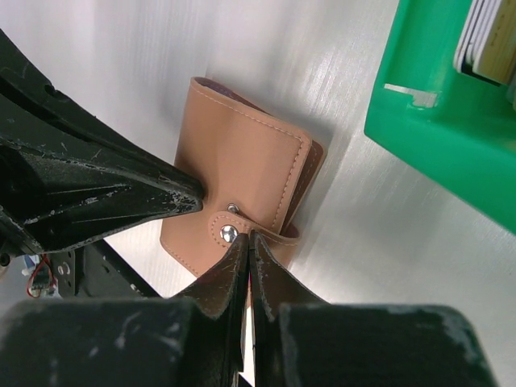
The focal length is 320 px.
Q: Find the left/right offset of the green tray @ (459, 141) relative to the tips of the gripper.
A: Right: 4.0 centimeters.
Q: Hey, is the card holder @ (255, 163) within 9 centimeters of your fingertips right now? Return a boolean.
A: True
